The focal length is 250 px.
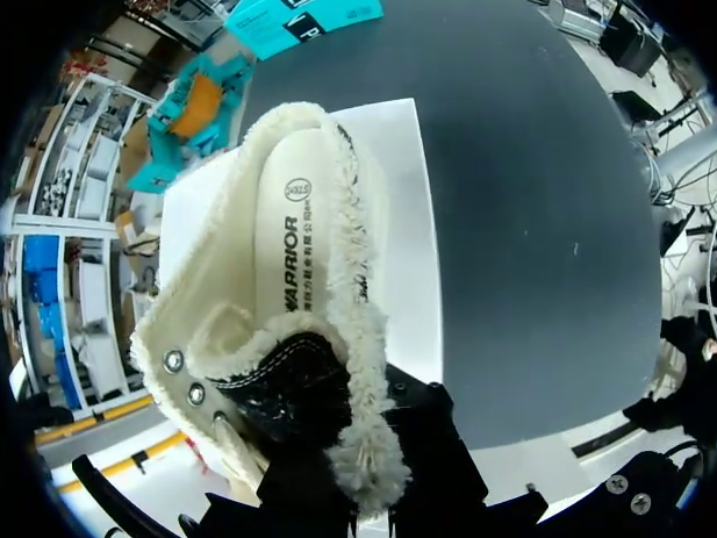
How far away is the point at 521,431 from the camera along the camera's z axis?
8.66 inches

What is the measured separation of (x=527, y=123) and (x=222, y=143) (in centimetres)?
169.5

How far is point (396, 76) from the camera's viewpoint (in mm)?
284

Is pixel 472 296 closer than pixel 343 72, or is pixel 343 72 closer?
pixel 472 296

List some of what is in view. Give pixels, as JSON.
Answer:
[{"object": "insole", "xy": [295, 257]}]

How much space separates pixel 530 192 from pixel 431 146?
13.4 cm

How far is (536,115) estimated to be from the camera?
0.723ft

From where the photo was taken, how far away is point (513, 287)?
23.8cm

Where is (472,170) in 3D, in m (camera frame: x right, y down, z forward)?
(0.134, -0.119, 0.254)

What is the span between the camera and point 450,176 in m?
0.26

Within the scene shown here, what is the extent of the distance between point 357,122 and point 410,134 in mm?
41

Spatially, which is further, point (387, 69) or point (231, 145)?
point (231, 145)

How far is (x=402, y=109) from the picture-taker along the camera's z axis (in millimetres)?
142

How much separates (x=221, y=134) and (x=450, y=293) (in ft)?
5.67

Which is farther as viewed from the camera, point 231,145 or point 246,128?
point 231,145

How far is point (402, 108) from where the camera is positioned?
14.2 cm

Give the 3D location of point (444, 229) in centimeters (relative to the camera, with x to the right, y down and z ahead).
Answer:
(9.7, -4.5, 26.4)

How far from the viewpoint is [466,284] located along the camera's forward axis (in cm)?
25.5
